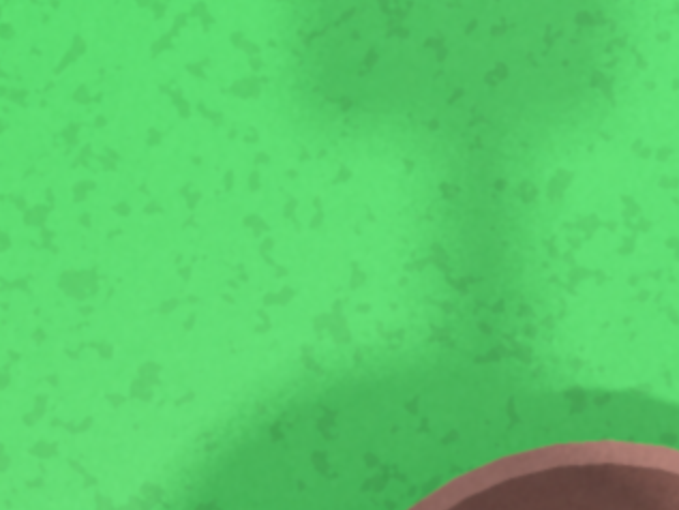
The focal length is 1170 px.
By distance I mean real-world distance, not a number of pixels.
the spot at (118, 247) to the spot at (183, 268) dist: 11mm
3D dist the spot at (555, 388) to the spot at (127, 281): 69mm
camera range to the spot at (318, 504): 178mm
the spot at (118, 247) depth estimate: 183mm
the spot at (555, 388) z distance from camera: 179mm
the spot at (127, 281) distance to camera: 182mm
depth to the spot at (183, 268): 182mm
